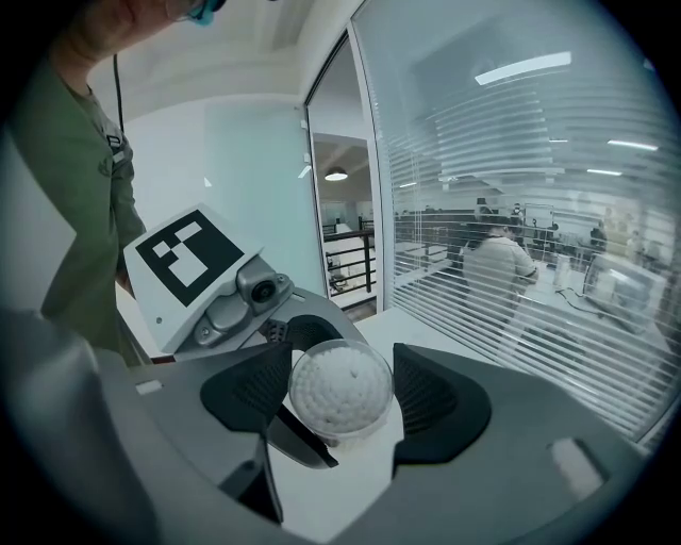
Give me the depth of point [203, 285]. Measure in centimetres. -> 9.6
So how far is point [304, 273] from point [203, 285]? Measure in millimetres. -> 1420
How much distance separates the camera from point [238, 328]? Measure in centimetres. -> 10.9
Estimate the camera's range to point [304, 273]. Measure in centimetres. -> 149.5
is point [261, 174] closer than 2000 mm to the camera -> Yes.
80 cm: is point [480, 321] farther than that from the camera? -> No.
